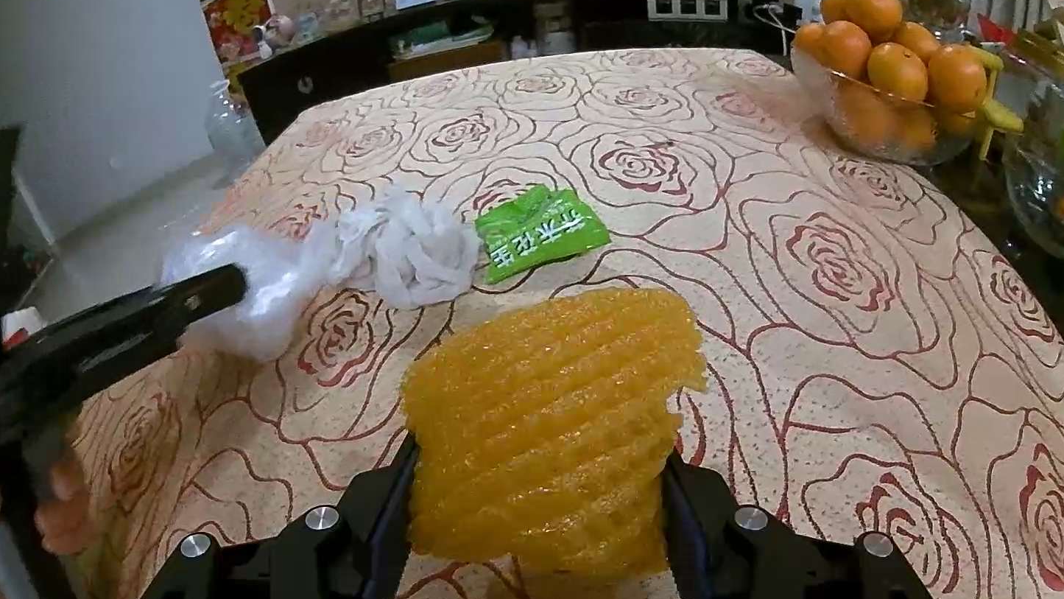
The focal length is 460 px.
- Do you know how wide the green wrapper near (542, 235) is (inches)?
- 2.2 inches wide.
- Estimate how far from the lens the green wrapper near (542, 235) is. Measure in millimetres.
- It's roughly 211 millimetres from the lens.
